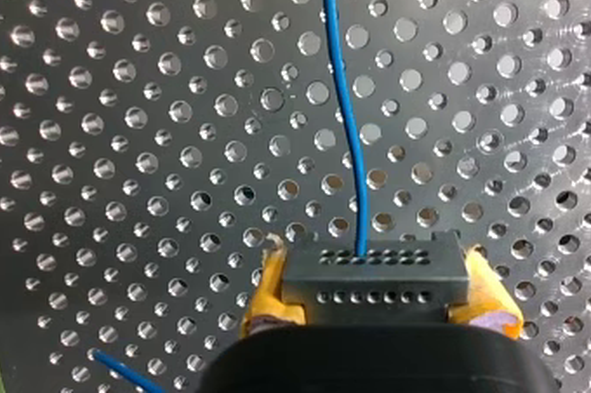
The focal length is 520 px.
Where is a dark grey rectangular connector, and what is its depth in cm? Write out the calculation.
Position in the image: (395, 286)
Edge pixels: (281, 285), (467, 275)
Span in pixels = √((467 - 281)² + (285 - 275)²) = 186 px
True span ≈ 4.2 cm
Depth = focal length × true span / span in pixels = 520 × 4.2 / 186 = 11.7 cm
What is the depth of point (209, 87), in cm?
22.3
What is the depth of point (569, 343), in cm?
24.6
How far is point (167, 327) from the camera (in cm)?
25.3
